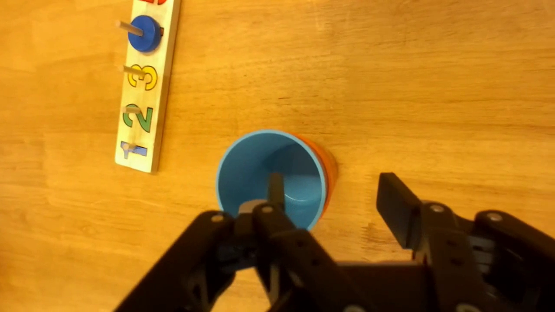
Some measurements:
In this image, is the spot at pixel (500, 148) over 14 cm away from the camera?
Yes.
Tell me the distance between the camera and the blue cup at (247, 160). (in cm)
25.4 cm.
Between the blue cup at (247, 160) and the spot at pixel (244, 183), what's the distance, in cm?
2.0 cm.
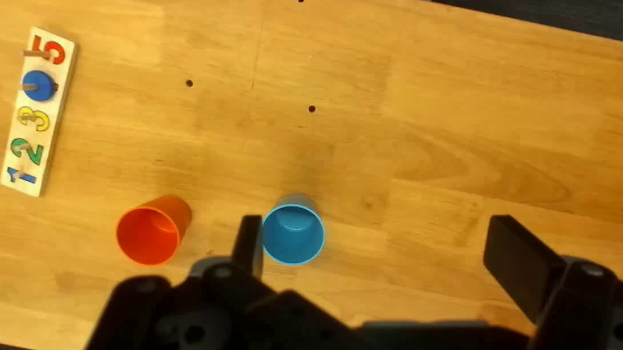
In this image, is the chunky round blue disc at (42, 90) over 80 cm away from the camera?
No.
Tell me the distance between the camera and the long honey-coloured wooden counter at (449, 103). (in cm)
53.0 cm.
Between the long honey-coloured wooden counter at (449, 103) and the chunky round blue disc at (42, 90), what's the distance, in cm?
51.6 cm.
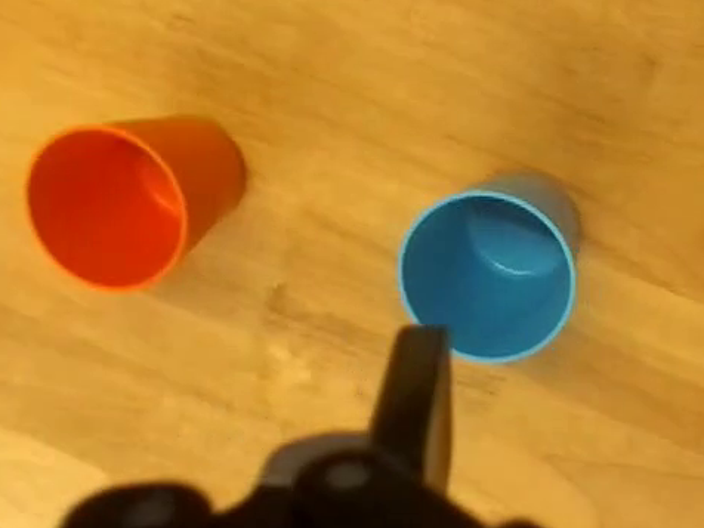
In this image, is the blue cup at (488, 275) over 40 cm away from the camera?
Yes.
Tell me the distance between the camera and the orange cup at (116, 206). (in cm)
57.4 cm.
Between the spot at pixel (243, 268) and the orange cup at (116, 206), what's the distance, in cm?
7.1 cm.
